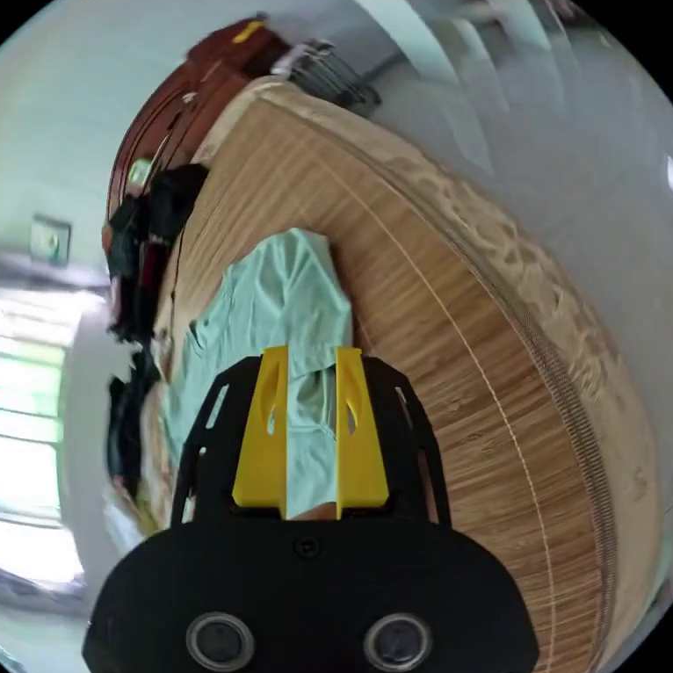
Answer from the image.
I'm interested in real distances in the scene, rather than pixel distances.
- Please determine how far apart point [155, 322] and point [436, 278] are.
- about 137 centimeters
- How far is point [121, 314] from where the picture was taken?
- about 99 centimeters
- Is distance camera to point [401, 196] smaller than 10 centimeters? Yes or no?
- no
